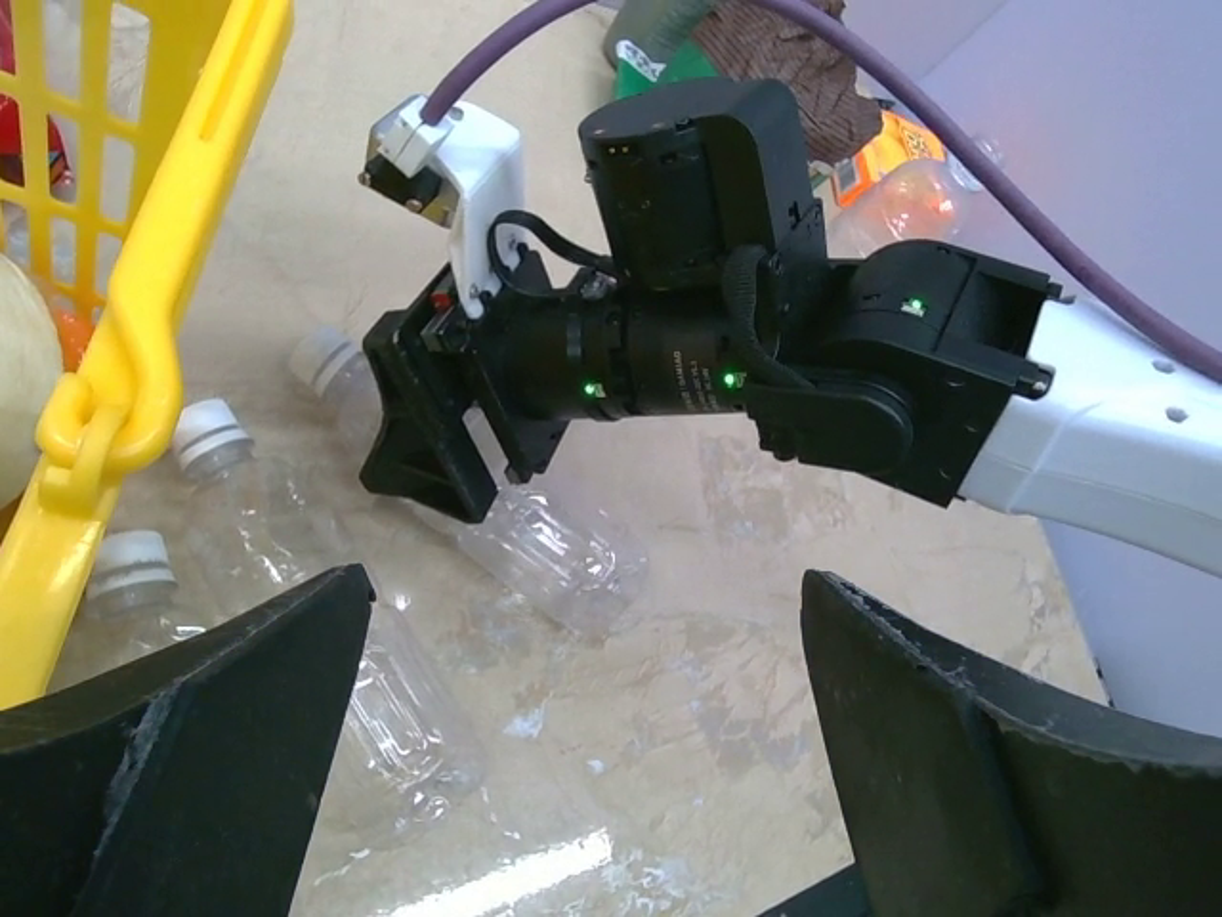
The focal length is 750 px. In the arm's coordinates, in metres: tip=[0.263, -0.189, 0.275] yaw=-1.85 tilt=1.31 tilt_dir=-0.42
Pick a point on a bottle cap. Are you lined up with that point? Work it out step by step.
Bottle cap: pixel (134, 558)
Spot straight below the gripper: (345, 715)
Gap right in the image ≈ -0.098 m
Gap up in the image ≈ 0.052 m
Image right, in the arm's axes = (cos(yaw), sin(yaw)) = (cos(-1.85), sin(-1.85)) = (-0.276, -0.961)
Image up, in the arm's axes = (-sin(yaw), cos(yaw)) = (0.961, -0.276)
Move = gap right × image right + gap up × image up = -0.098 × (-0.276, -0.961) + 0.052 × (0.961, -0.276) = (0.077, 0.080) m
Target = tip + move = (0.263, -0.189) + (0.077, 0.080) = (0.340, -0.109) m
Distance to move = √(0.077² + 0.080²) = 0.111 m
Lined up (within 0.02 m)? 0.111 ≥ 0.02, so no
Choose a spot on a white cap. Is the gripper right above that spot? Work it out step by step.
White cap: pixel (205, 428)
Spot straight below the gripper: (345, 715)
Gap right in the image ≈ -0.085 m
Gap up in the image ≈ 0.111 m
Image right, in the arm's axes = (cos(yaw), sin(yaw)) = (cos(-1.85), sin(-1.85)) = (-0.276, -0.961)
Image up, in the arm's axes = (-sin(yaw), cos(yaw)) = (0.961, -0.276)
Move = gap right × image right + gap up × image up = -0.085 × (-0.276, -0.961) + 0.111 × (0.961, -0.276) = (0.130, 0.051) m
Target = tip + move = (0.263, -0.189) + (0.130, 0.051) = (0.393, -0.138) m
Distance to move = √(0.130² + 0.051²) = 0.140 m
Lined up (within 0.02 m)? 0.140 ≥ 0.02, so no
